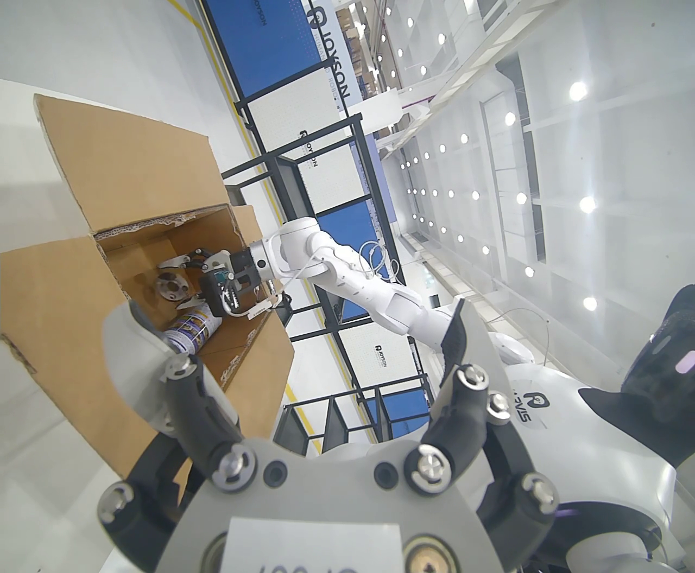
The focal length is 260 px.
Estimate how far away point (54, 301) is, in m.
0.17
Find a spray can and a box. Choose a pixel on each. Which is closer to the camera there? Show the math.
Spray can: at (194, 327), depth ≈ 45.3 cm
Box: at (148, 190), depth ≈ 29.9 cm
Compare the depths: 29.9 < 45.3
Closer to the camera: box
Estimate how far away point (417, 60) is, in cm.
463.9
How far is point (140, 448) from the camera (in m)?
0.20
